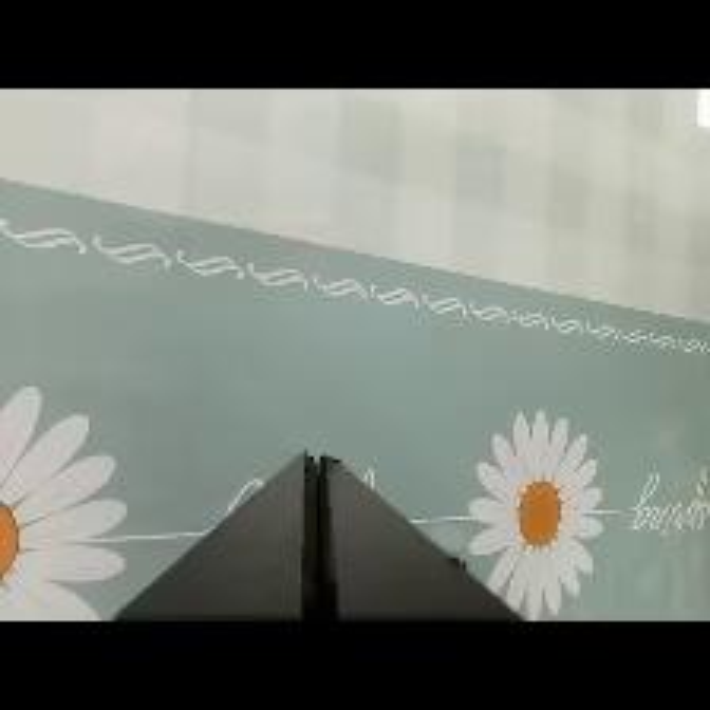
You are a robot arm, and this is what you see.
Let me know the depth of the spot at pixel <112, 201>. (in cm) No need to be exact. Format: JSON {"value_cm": 30}
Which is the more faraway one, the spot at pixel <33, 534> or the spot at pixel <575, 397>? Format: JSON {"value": "spot at pixel <575, 397>"}
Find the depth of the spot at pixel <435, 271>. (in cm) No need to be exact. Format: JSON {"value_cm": 40}
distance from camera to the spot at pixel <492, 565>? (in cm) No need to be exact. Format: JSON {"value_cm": 42}
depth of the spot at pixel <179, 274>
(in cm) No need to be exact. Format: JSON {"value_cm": 32}
